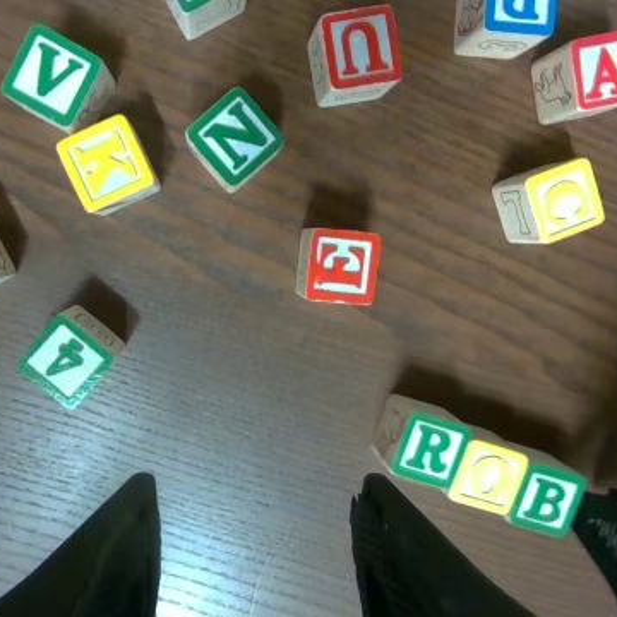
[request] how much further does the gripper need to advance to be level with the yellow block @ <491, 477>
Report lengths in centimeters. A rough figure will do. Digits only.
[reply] 12
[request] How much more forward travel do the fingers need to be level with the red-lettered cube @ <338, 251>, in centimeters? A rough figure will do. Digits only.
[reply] 15
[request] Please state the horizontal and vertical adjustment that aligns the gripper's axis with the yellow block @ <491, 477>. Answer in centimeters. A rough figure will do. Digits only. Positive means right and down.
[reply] (+11, +10)
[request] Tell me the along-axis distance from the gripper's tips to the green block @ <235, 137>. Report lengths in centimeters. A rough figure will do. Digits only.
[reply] 16
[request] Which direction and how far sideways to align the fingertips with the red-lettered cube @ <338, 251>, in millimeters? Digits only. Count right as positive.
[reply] +36
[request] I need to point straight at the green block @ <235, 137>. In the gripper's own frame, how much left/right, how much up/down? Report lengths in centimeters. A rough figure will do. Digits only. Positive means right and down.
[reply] (-1, -4)
